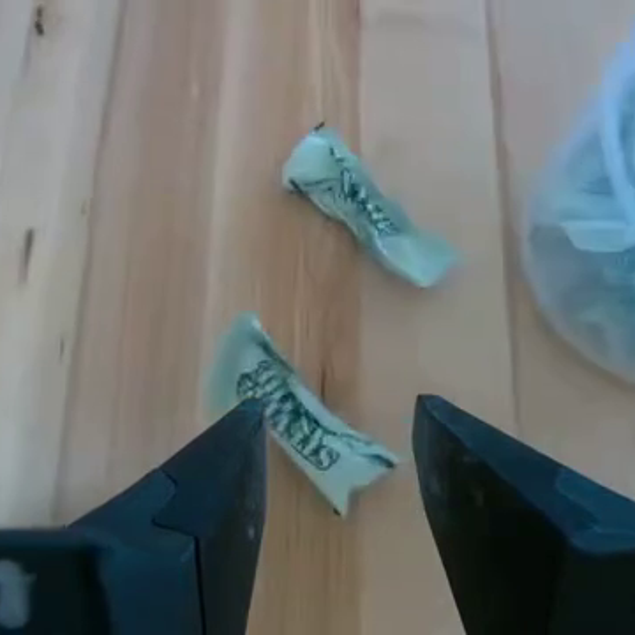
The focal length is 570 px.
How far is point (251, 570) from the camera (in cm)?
8.7
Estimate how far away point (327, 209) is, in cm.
16.5
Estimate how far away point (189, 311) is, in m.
0.16
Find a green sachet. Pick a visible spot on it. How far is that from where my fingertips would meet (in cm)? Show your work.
Where the fingertips would meet: at (347, 423), depth: about 11.0 cm
Green sachet: at (339, 457), depth: about 14.1 cm
Forward = object depth - fingertip depth = 14.1 - 11.0 = 3.1 cm
Right of the fingertips: about 0.1 cm
Down from the fingertips: about 1.4 cm
Straight-line distance = sqrt(forward^2 + right^2 + down^2) = sqrt(3.1^2 + 0.1^2 + 1.4^2) = 3.4 cm
